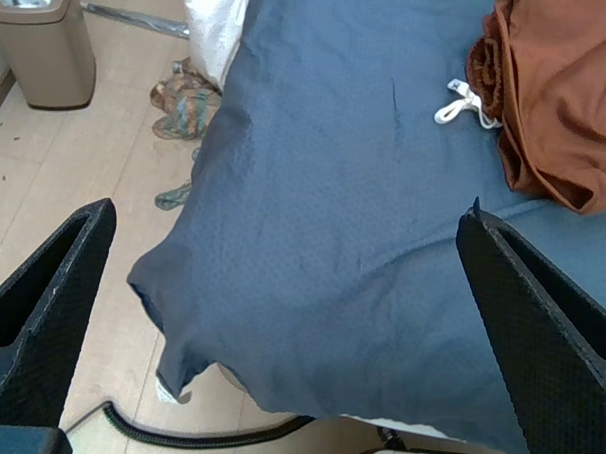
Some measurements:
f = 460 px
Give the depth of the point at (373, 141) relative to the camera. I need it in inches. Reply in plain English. From the viewpoint of this photo, the point at (373, 141) is 18.0 inches away.
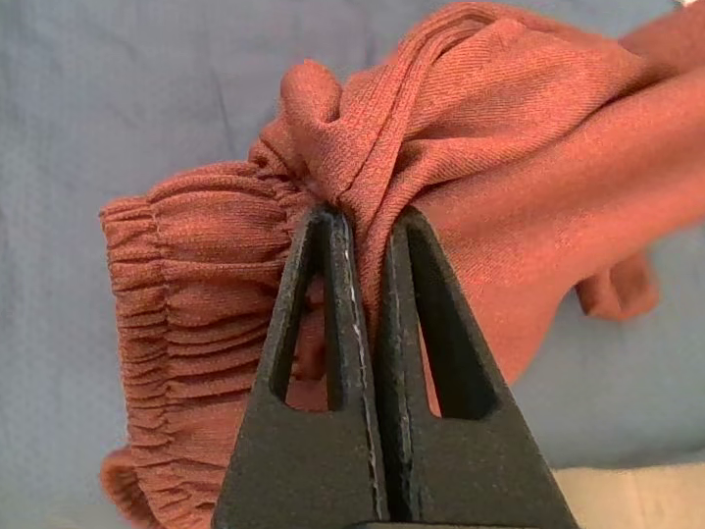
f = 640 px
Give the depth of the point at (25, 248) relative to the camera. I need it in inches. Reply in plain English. From the viewpoint of this photo, the point at (25, 248) is 15.4 inches away.
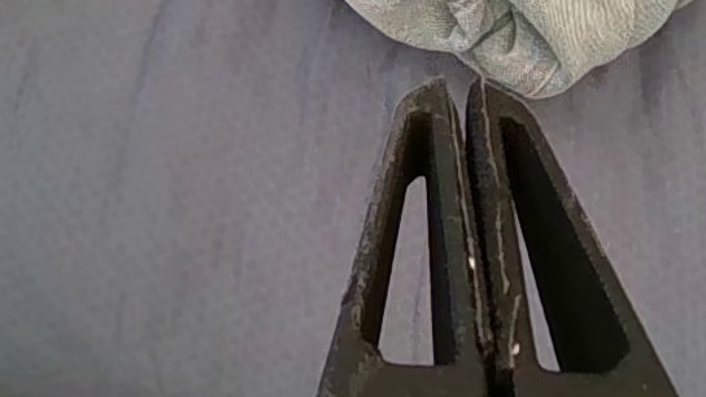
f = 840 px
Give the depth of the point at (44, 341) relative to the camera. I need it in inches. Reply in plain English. From the viewpoint of this photo, the point at (44, 341) is 14.2 inches away.
